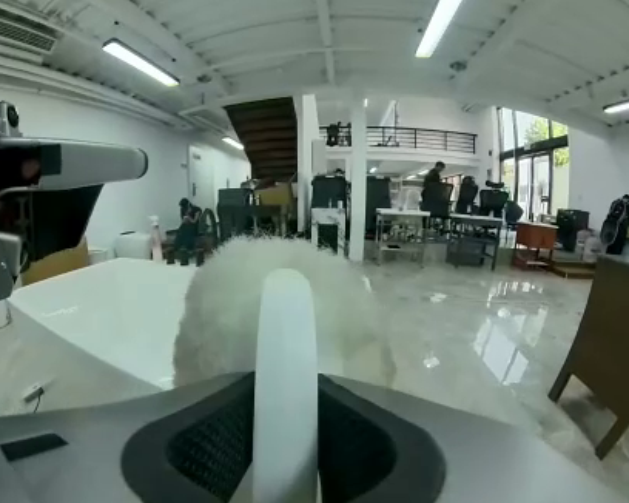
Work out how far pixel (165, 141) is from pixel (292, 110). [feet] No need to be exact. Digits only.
9

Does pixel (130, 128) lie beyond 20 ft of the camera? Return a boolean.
False

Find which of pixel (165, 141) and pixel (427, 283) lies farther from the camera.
pixel (165, 141)

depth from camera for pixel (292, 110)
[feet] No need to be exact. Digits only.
13

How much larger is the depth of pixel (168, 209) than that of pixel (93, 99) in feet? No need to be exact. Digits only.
7

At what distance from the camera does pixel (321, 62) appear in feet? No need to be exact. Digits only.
9

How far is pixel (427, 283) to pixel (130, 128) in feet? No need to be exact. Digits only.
17

